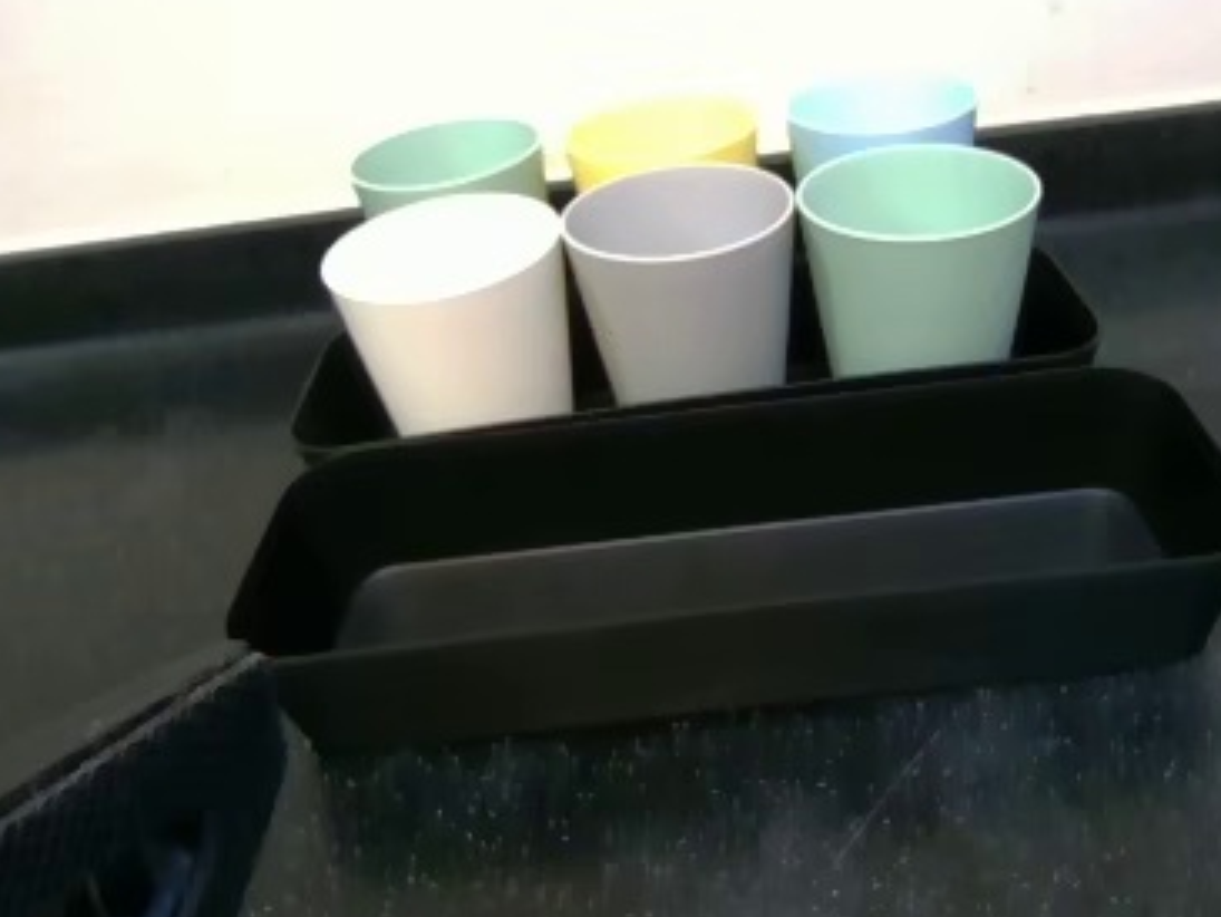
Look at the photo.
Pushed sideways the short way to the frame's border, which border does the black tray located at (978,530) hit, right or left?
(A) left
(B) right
(B) right
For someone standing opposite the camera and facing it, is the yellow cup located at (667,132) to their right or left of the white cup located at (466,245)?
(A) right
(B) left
(B) left
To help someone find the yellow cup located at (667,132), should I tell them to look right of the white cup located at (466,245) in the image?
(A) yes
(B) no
(A) yes
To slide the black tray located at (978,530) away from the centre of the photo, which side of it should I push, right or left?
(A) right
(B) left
(B) left
